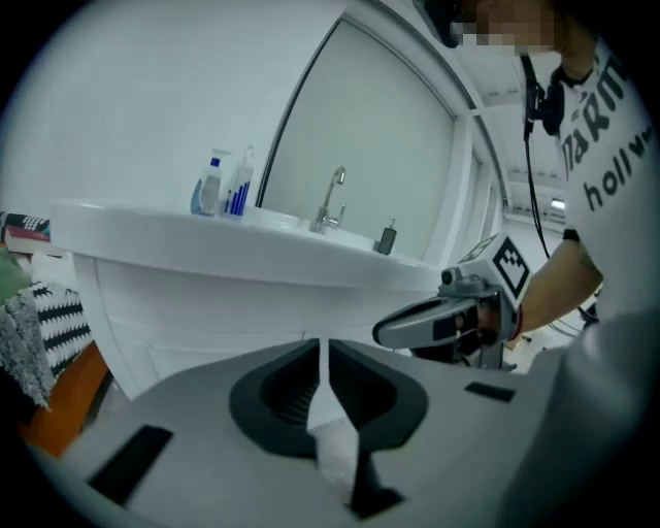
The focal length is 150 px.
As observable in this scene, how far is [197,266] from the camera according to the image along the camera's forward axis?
114 millimetres

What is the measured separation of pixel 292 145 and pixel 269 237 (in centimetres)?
80.1

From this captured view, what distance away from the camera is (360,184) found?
0.91 m

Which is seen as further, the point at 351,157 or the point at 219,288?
the point at 351,157

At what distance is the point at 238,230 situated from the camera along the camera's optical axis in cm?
12.5

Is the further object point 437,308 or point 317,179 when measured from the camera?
point 317,179

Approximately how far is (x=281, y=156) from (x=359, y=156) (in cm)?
47.8

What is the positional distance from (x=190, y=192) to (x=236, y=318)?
1.799ft

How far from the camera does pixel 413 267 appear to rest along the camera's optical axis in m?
0.25

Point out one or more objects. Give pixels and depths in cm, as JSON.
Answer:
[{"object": "faucet", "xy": [322, 217], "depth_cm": 59.4}]

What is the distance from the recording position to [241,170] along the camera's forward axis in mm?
402

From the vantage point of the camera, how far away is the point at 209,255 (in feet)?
0.38

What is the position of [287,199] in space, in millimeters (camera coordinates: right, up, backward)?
(-215, 337, -761)

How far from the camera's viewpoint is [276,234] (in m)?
0.14

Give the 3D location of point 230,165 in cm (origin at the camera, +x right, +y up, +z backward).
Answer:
(-35.7, 36.1, -45.6)

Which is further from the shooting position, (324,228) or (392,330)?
(324,228)

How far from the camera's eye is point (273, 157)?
2.156 ft

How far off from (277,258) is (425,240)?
5.369 feet
